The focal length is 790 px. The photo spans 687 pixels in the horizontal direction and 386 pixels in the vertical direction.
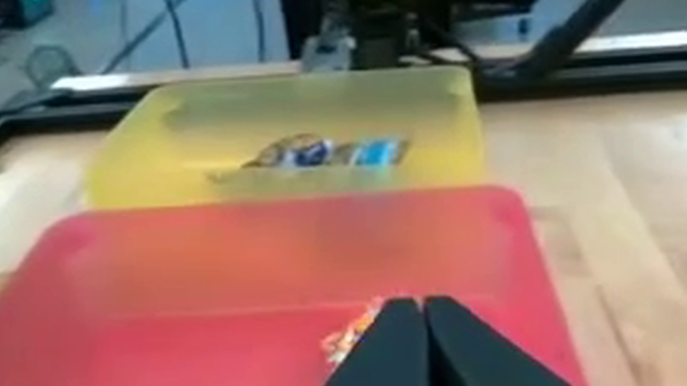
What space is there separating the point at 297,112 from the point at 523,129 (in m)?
0.193

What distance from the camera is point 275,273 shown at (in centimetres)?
44.9

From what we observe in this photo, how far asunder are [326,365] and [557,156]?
298 millimetres

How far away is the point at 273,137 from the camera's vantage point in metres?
0.648

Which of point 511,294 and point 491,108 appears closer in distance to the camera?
point 511,294

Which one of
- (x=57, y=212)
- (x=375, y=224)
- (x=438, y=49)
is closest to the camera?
(x=375, y=224)

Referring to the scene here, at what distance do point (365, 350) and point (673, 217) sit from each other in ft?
1.575

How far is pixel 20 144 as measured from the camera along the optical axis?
30.15 inches

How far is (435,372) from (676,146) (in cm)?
58.4

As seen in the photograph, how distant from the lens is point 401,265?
443 mm

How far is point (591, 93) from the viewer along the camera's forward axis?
28.81 inches

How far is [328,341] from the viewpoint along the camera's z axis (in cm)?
42.7

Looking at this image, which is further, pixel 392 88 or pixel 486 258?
pixel 392 88

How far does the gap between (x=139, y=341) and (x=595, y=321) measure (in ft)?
0.831

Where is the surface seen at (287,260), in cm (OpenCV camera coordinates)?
(-3.2, 3.8, 44.6)

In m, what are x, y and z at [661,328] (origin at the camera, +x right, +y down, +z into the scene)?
(0.168, 0.072, 0.416)

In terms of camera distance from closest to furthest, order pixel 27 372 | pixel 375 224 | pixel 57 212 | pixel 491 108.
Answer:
pixel 27 372
pixel 375 224
pixel 57 212
pixel 491 108

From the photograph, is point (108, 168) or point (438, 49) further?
point (438, 49)

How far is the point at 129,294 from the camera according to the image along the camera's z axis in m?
0.454

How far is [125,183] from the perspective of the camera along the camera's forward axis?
0.545 m

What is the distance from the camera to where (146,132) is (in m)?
0.609

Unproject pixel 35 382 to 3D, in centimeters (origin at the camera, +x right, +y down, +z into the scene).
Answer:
(-15.0, 9.2, 38.2)

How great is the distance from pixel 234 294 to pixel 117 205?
121 mm
